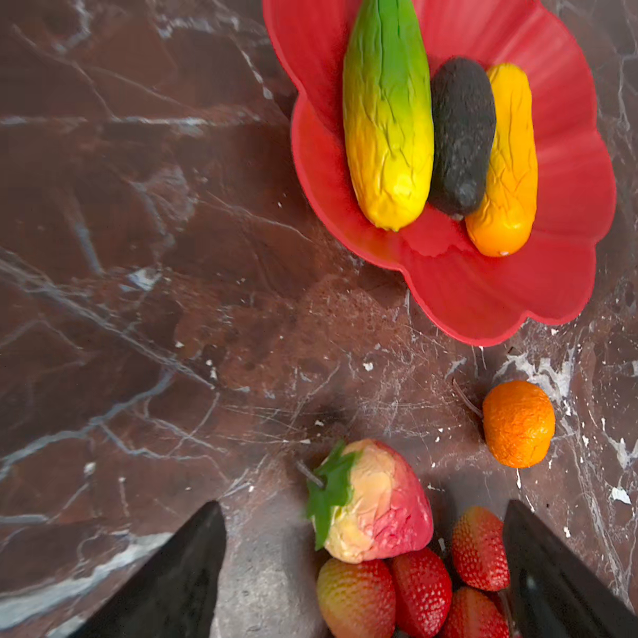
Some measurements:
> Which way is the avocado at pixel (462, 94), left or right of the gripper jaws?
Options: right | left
right
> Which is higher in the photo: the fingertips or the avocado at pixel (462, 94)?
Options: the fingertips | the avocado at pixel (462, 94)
the avocado at pixel (462, 94)
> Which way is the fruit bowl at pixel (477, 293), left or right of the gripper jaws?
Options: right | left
right
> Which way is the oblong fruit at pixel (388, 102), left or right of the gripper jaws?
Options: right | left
right
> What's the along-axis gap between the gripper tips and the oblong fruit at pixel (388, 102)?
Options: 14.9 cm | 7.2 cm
14.9 cm
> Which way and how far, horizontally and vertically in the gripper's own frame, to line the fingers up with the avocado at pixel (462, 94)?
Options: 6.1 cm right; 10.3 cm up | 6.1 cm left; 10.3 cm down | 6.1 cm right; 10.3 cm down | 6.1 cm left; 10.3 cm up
6.1 cm right; 10.3 cm up
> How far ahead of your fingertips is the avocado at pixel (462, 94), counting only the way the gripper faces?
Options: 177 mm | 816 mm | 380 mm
177 mm
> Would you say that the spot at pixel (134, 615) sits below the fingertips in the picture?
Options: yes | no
yes
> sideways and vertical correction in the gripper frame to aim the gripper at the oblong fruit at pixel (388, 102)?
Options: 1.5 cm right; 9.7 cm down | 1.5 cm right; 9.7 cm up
1.5 cm right; 9.7 cm up
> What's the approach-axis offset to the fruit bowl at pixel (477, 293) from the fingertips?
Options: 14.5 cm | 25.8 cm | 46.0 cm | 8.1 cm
14.5 cm
